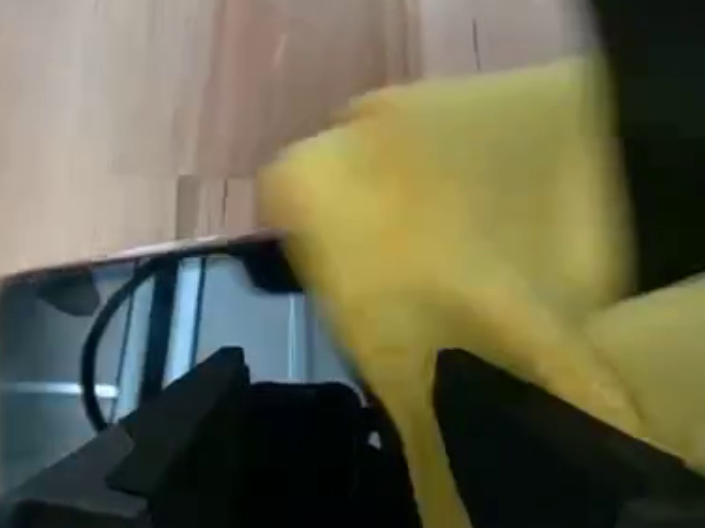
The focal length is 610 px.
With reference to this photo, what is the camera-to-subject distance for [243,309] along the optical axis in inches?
5.17

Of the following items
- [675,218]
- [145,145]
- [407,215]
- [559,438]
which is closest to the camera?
[559,438]

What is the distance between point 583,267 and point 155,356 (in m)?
0.09

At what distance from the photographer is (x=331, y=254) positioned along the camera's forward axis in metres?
0.12

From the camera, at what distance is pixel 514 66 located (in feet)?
0.52

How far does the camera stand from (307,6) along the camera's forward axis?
0.16 m

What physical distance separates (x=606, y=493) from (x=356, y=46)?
123mm

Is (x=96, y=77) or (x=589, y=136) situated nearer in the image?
(x=589, y=136)

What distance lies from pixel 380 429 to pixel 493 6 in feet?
0.37

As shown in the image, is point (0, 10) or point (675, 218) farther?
point (0, 10)

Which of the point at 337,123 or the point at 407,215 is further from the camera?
the point at 337,123

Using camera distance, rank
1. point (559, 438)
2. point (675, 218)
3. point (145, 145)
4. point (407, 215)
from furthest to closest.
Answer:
point (145, 145) → point (407, 215) → point (675, 218) → point (559, 438)

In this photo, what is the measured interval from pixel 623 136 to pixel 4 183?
0.13 m

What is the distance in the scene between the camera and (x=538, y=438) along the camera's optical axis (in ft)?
0.25

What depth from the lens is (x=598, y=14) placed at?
95mm

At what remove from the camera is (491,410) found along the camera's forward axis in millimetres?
86

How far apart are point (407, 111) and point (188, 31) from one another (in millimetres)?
66

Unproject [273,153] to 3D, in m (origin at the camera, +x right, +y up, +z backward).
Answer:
(-0.019, 0.026, -0.143)

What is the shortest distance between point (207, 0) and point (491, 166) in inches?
3.48

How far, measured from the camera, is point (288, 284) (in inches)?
5.27

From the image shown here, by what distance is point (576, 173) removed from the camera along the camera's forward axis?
11.2cm

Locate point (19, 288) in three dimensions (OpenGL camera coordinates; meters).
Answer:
(-0.073, -0.005, -0.127)

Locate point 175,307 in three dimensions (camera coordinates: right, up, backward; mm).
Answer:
(-39, -9, -130)
